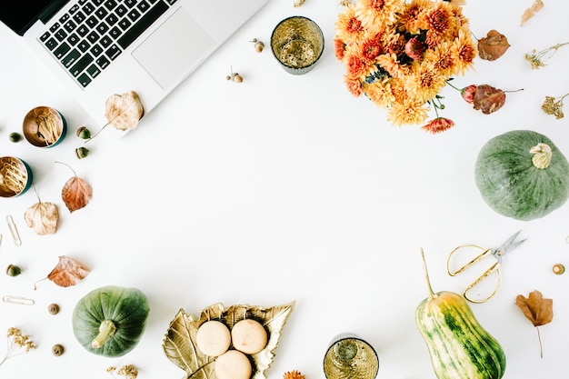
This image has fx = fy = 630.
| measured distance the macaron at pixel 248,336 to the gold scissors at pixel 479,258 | 35.1 cm |
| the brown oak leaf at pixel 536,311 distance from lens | 89.9 cm |
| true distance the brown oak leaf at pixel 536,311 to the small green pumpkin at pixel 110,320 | 60.3 cm |
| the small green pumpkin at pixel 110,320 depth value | 88.2 cm |
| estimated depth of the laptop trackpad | 92.1 cm |
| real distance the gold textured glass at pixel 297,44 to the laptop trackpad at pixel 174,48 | 18.1 cm |
